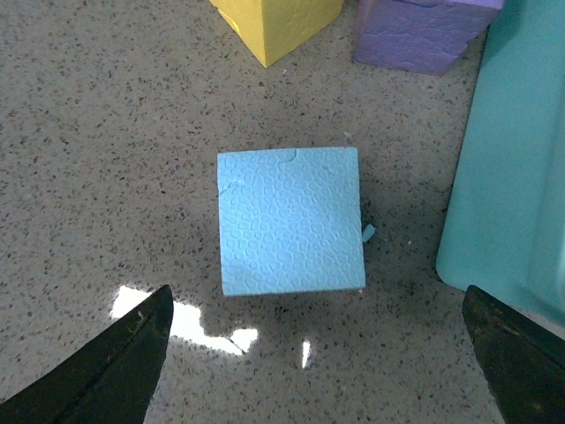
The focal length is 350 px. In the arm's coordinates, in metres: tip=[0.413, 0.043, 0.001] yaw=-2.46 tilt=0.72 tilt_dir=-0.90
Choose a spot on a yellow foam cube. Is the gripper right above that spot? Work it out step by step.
Yellow foam cube: pixel (274, 26)
Spot straight below the gripper: (301, 292)
Error right in the image ≈ -0.014 m
Error up in the image ≈ 0.129 m
Image right, in the arm's axes = (cos(yaw), sin(yaw)) = (cos(-2.46), sin(-2.46)) = (-0.777, -0.630)
Image up, in the arm's axes = (-sin(yaw), cos(yaw)) = (0.630, -0.777)
Move = error right × image right + error up × image up = -0.014 × (-0.777, -0.630) + 0.129 × (0.630, -0.777) = (0.092, -0.091) m
Goal = tip + move = (0.413, 0.043) + (0.092, -0.091) = (0.505, -0.048) m
Distance to move = √(0.092² + (-0.091)²) = 0.129 m
Lined up (within 0.02 m)? 0.129 ≥ 0.02, so no
